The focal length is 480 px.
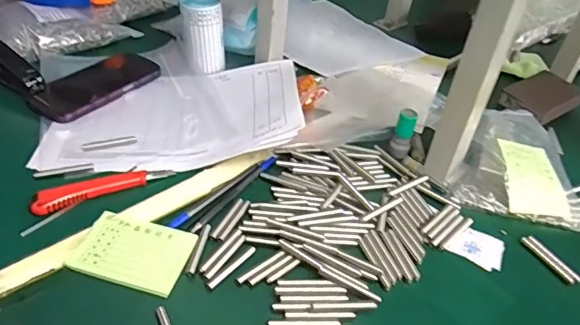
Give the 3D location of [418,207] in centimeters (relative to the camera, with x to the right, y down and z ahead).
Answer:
(13.7, 4.8, 50.8)

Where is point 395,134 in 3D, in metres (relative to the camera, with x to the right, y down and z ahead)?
(0.126, -0.033, 0.568)

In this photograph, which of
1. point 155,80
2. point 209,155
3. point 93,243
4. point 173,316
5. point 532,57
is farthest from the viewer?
point 532,57

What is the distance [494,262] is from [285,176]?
0.23 metres

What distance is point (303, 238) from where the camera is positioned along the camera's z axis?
0.46 meters

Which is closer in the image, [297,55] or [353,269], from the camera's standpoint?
[353,269]

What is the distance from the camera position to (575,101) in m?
0.69

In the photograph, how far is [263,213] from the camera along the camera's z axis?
0.48 m

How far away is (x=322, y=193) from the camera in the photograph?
0.51 meters

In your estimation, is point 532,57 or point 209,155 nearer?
point 209,155

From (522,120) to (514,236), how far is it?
20.4 centimetres

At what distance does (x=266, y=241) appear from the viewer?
1.488ft

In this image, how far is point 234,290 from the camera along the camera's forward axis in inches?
16.32

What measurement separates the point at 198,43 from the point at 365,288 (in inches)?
16.65

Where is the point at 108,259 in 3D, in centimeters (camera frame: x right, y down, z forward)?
(-16.2, 8.7, 42.5)

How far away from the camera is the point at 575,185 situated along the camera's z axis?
1.857 ft

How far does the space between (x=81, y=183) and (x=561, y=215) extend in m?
0.51

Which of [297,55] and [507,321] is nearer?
[507,321]

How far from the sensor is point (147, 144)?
0.56 m

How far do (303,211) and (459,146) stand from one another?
186mm

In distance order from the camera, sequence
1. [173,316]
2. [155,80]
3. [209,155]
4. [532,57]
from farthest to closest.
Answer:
[532,57] > [155,80] > [209,155] > [173,316]

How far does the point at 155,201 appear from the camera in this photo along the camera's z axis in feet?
1.61

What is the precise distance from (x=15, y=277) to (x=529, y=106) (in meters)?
0.66
